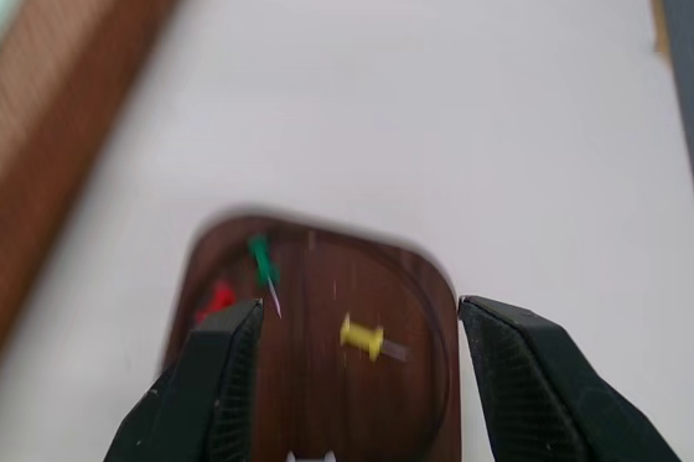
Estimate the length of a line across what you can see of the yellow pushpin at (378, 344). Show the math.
Real size: about 2.4 cm
Edges: (342, 325), (405, 359)
Size in pixels = sqrt((405 - 342)^2 + (359 - 325)^2) = 72 px
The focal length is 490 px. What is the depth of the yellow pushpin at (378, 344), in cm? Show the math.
Distance = focal length * real size / size in pixels = 490 * 2.4 / 72 = 16.3 cm
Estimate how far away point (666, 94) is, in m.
0.281
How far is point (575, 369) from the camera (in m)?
0.068
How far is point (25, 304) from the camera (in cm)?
13.5
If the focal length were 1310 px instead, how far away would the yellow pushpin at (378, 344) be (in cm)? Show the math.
Distance = focal length * real size / size in pixels = 1310 * 2.4 / 72 = 43.7 cm
